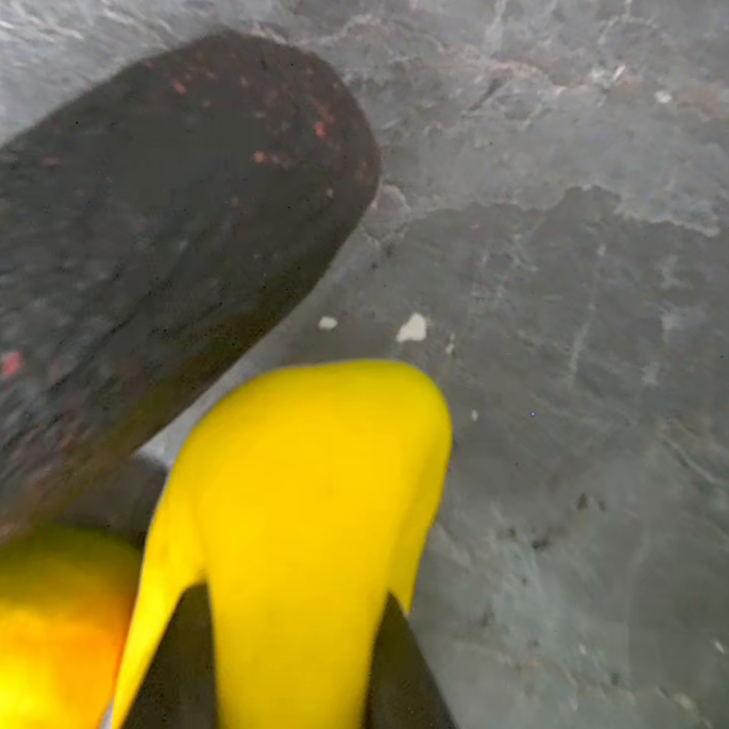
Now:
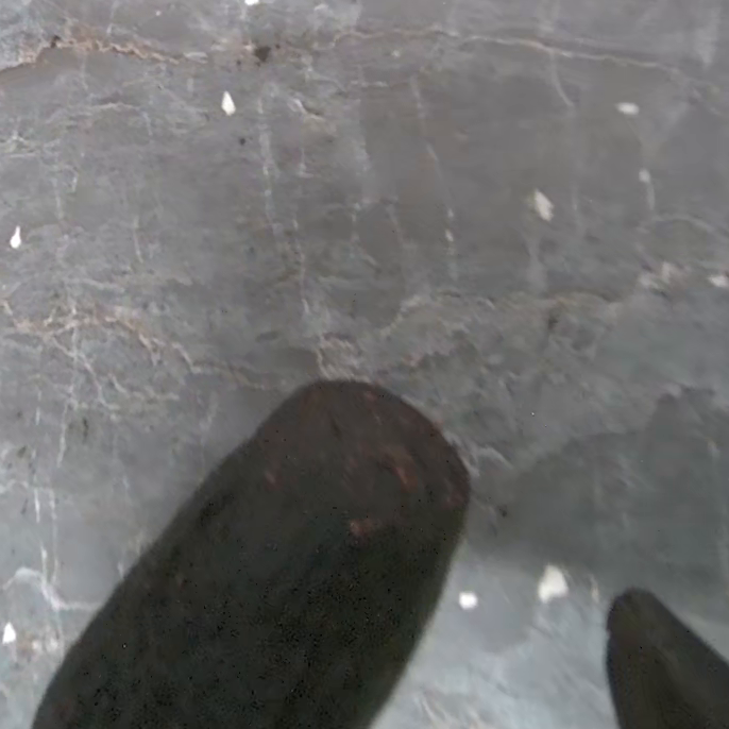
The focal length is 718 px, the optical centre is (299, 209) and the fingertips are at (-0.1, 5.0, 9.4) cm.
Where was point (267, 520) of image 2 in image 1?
[164, 124]
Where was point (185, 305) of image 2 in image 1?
out of view
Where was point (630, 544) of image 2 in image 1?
[497, 314]
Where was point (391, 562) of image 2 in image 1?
[286, 206]
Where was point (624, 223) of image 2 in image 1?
[596, 12]
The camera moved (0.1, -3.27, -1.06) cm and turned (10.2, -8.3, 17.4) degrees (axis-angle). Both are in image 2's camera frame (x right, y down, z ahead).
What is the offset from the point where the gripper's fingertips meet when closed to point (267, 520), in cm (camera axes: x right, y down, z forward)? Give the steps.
In image 1: (164, 124)
Lens distortion: small, but non-square pixels can throw off triangulation
Estimated depth ≈ 10.9 cm
Right of the camera ≈ -0.5 cm
Down from the camera ≈ 4.4 cm
Offset = (right, down, depth) - fingertips = (-0.5, 4.4, 10.9) - (-0.1, 5.0, 9.4) = (-0.4, -0.6, 1.5) cm
Between the fingers? no
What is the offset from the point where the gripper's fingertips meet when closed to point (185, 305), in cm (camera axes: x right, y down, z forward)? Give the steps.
In image 1: out of view, so can't triangulate
Estimated depth ≈ 15.5 cm
Right of the camera ≈ -2.5 cm
Down from the camera ≈ 1.9 cm
Offset = (right, down, depth) - fingertips = (-2.5, 1.9, 15.5) - (-0.1, 5.0, 9.4) = (-2.4, -3.1, 6.1) cm
Between the fingers? no
